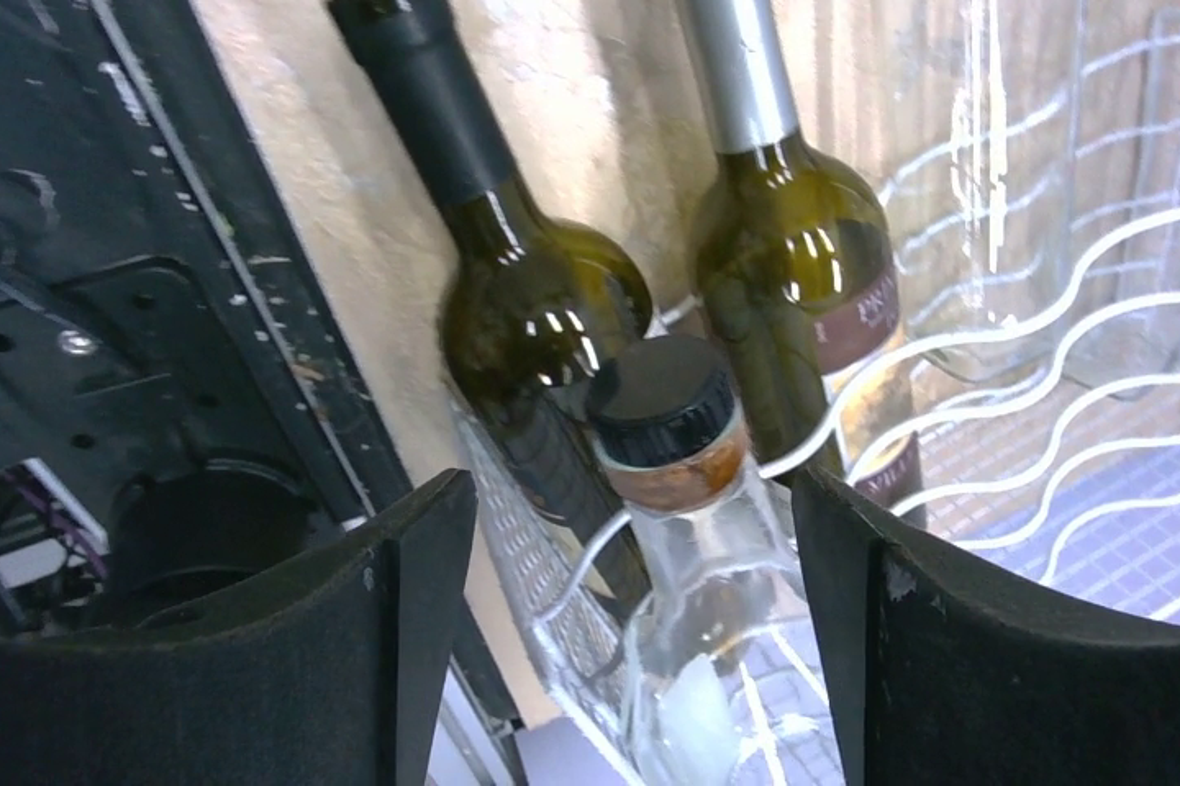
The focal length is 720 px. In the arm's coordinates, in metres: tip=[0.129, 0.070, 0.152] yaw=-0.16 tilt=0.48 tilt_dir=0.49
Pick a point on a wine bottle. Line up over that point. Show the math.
Wine bottle: at (789, 238)
Spot straight below the gripper: (633, 477)
Gap right in the picture ≈ 0.089 m
Gap up in the picture ≈ 0.008 m
Picture right, in the arm's axes = (cos(yaw), sin(yaw)) = (cos(-0.16), sin(-0.16)) = (0.987, -0.159)
Picture up, in the arm's axes = (-sin(yaw), cos(yaw)) = (0.159, 0.987)
Move = gap right × picture right + gap up × picture up = 0.089 × (0.987, -0.159) + 0.008 × (0.159, 0.987) = (0.089, -0.006) m
Target = tip + move = (0.129, 0.070) + (0.089, -0.006) = (0.218, 0.064) m
Distance to move = √(0.089² + (-0.006)²) = 0.089 m
Lined up already (within 0.02 m)? 0.089 ≥ 0.02, so no
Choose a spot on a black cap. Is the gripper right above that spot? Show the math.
Black cap: at (659, 405)
Spot straight below the gripper: (633, 477)
Gap right in the picture ≈ 0.001 m
Gap up in the picture ≈ 0.025 m
Picture right, in the arm's axes = (cos(yaw), sin(yaw)) = (cos(-0.16), sin(-0.16)) = (0.987, -0.159)
Picture up, in the arm's axes = (-sin(yaw), cos(yaw)) = (0.159, 0.987)
Move = gap right × picture right + gap up × picture up = 0.001 × (0.987, -0.159) + 0.025 × (0.159, 0.987) = (0.005, 0.025) m
Target = tip + move = (0.129, 0.070) + (0.005, 0.025) = (0.134, 0.095) m
Distance to move = √(0.005² + 0.025²) = 0.025 m
Lined up (within 0.02 m)? 0.025 ≥ 0.02, so no
